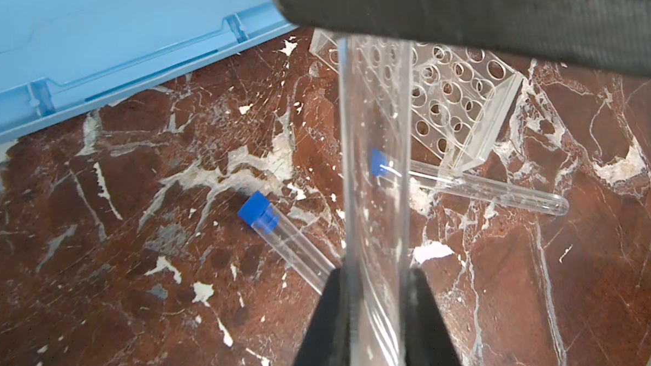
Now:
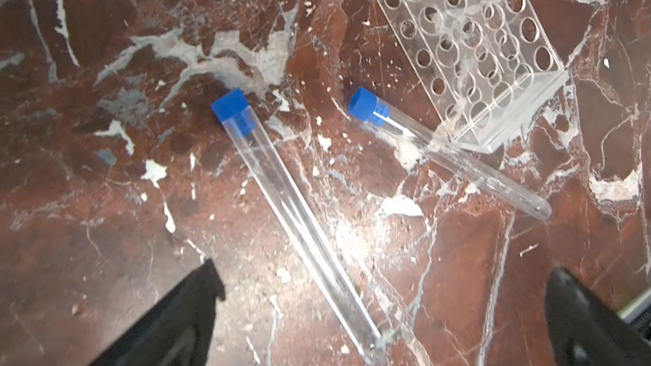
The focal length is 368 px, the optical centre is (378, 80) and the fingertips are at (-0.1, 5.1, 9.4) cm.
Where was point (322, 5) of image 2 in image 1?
[308, 101]
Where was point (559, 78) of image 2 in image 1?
[515, 79]
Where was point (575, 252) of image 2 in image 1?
[612, 240]
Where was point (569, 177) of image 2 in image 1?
[575, 172]
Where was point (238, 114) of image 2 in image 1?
[263, 213]
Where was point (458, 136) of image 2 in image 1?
[456, 164]
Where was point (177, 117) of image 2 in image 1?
[212, 235]
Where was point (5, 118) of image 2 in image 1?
[68, 286]
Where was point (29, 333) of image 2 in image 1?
out of view
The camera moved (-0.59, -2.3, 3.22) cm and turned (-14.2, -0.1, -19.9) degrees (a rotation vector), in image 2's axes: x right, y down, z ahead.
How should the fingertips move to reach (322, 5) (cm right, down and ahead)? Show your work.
In image 1: (308, 101)
Lens distortion: small, but non-square pixels can throw off triangulation
Depth by eye ≈ 20.7 cm
Right of the camera ≈ -3.2 cm
Down from the camera ≈ -3.9 cm
Offset = (right, down, depth) − fingertips = (-3.2, -3.9, 20.7) − (-0.1, 5.1, 9.4) = (-3.1, -9.0, 11.3) cm
Is that point where the fingertips would close? no
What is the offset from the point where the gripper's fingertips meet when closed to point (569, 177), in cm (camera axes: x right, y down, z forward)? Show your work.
In image 1: (575, 172)
Lens distortion: small
Without the rotation = (575, 172) rotated by (14.2, 0.1, 19.9) degrees = (540, 139)
Shift in y = 139 − 177 = -38 px
Pixels from centre = 139 − 80 = 59 px
Depth = (focal length × move down − pixels from centre × move ahead) / shift = (368 × (-2.3) − 59 × 3.22) / (-38) = (-846.4 − 189.98) / (-38) = -1036.38 / (-38) = 27.3 cm
Right of the camera ≈ 14.2 cm
Down from the camera ≈ 6.8 cm
Offset = (right, down, depth) − fingertips = (14.2, 6.8, 27.3) − (-0.1, 5.1, 9.4) = (14.3, 1.7, 17.9) cm
Is that point where the fingertips would close? no
